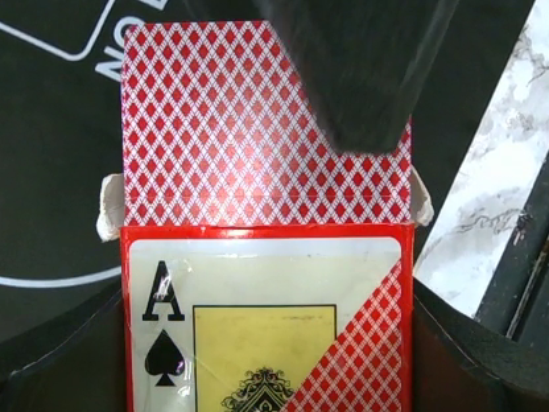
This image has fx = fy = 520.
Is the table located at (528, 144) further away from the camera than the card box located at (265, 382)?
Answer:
Yes
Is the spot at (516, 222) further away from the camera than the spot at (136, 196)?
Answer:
Yes
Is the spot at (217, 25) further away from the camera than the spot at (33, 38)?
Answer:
No
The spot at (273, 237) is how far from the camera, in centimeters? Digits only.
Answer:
11.1
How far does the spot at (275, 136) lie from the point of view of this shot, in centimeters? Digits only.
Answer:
11.2
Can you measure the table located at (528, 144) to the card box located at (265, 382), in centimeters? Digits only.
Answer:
27.9
